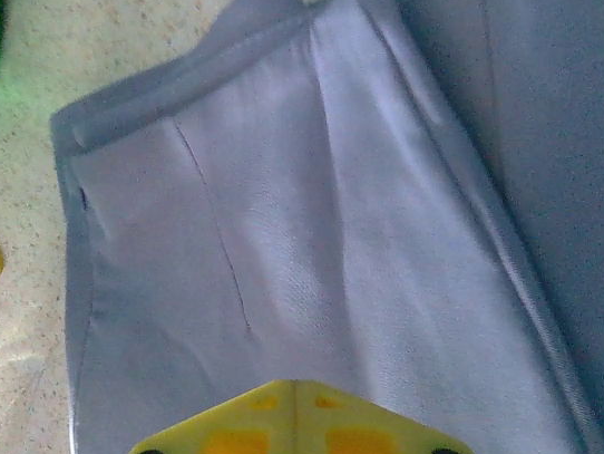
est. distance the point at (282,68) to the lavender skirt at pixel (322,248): 6.2 cm.
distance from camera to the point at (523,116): 12.8 cm.
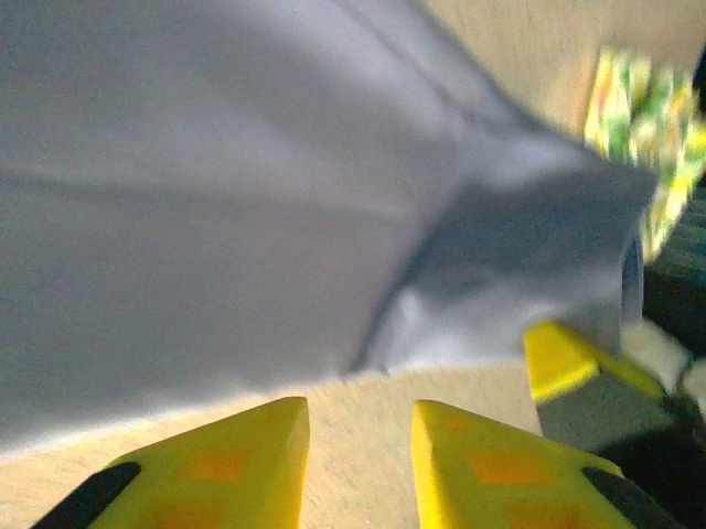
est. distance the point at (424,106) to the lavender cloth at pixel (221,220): 14.5 cm.
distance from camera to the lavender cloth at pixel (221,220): 19.8 cm.
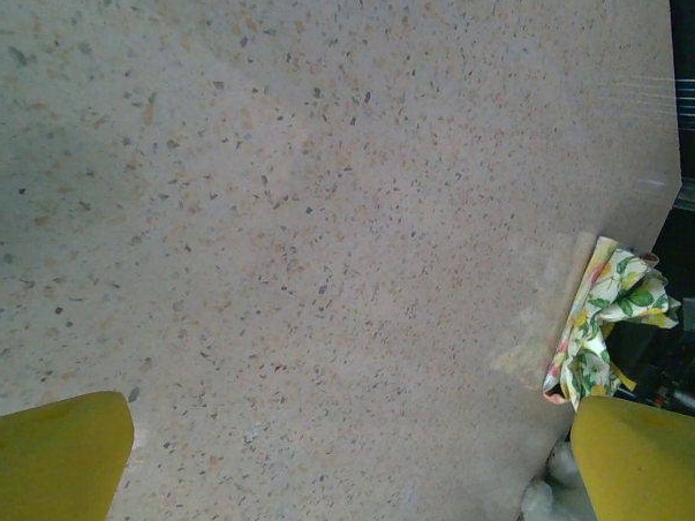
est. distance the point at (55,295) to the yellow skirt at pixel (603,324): 49.4 cm.
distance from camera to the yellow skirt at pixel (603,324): 46.9 cm.
